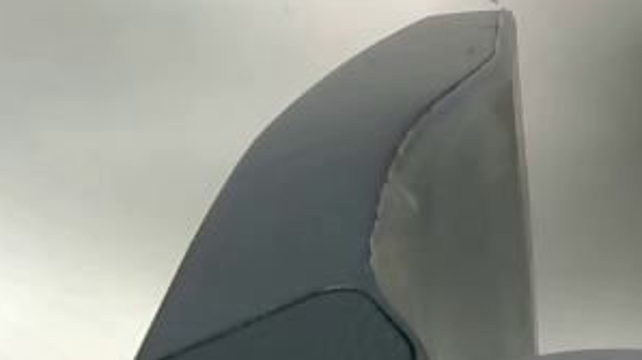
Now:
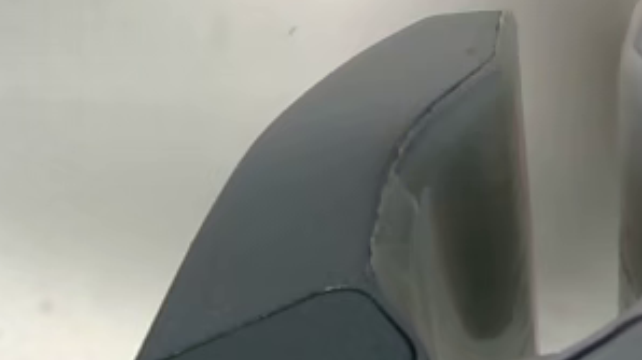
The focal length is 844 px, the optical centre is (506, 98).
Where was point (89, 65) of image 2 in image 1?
[223, 139]
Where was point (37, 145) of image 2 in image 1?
[182, 207]
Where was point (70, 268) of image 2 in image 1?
hidden
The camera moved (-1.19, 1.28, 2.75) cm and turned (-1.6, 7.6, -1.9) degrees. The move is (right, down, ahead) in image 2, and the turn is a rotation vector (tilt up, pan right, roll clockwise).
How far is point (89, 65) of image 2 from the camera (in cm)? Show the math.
Match in image 1: (223, 139)
Lens distortion: small
Without the rotation = (223, 139) rotated by (1.6, -7.6, 1.9) degrees = (91, 105)
Parallax in y = 105 - 65 = 40 px
Pixels from centre = 105 - 98 = 7 px
Depth = (focal length × move down - pixels from centre × move ahead) / parallax = (844 × 1.28 - 7 × 2.75) / 40 = (1080.32 - 19.25) / 40 = 1061.07 / 40 = 26.5 cm
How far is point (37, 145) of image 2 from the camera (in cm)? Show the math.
Match in image 1: (182, 207)
Lens distortion: small
Without the rotation = (182, 207) rotated by (1.6, -7.6, 1.9) degrees = (44, 176)
Parallax in y = 176 - 145 = 31 px
Pixels from centre = 176 - 98 = 78 px
Depth = (focal length × move down - pixels from centre × move ahead) / parallax = (844 × 1.28 - 78 × 2.75) / 31 = (1080.32 - 214.5) / 31 = 865.82 / 31 = 27.9 cm
